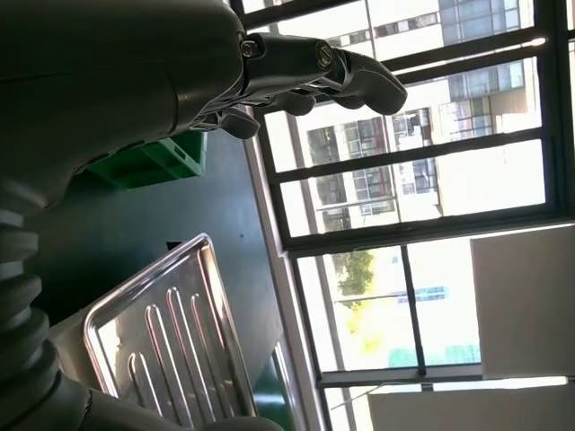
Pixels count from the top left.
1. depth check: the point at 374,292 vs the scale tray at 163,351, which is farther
point at 374,292
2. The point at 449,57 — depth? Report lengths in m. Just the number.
2.058
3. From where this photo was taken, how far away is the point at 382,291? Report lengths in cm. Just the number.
248.8
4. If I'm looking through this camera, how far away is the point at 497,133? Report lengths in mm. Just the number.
2082
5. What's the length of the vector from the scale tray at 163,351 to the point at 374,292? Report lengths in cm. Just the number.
223.8
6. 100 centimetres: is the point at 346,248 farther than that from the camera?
Yep
